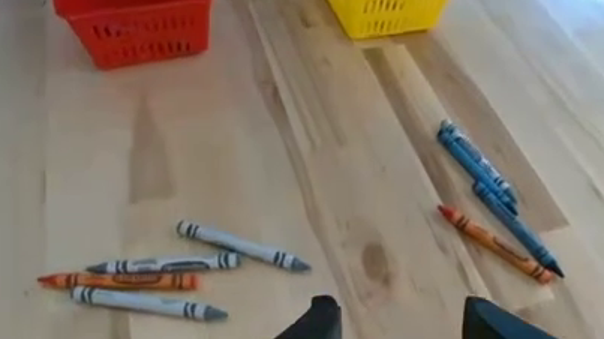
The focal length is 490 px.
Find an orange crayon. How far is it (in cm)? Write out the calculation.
Pixel: (472, 231)
Edge pixels: (438, 207), (550, 280)
Size in pixels = sqrt((550 - 438)^2 + (280 - 207)^2) = 134 px
Actual size ≈ 9.1 cm
Distance from the camera = focal length * actual size / size in pixels = 490 * 9.1 / 134 = 33.3 cm
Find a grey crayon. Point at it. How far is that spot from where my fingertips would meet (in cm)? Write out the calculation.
Where the fingertips would meet: at (411, 316), depth ≈ 10.9 cm
Grey crayon: at (194, 231), depth ≈ 31.8 cm
Ahead = object depth - fingertip depth = 31.8 - 10.9 = 20.9 cm
Right of the fingertips ≈ -12.2 cm
Down from the fingertips ≈ -2.0 cm
Distance = sqrt(ahead^2 + right^2 + down^2) = sqrt(20.9^2 + (-12.2)^2 + (-2.0)^2) = 24.3 cm
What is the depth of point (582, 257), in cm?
34.8
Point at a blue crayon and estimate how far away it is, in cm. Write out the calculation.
Pixel: (526, 236)
Edge pixels: (475, 182), (563, 277)
Size in pixels = sqrt((563 - 475)^2 + (277 - 182)^2) = 129 px
Actual size ≈ 9.2 cm
Distance from the camera = focal length * actual size / size in pixels = 490 * 9.2 / 129 = 34.9 cm
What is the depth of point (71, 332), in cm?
27.7
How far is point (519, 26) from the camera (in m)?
0.502
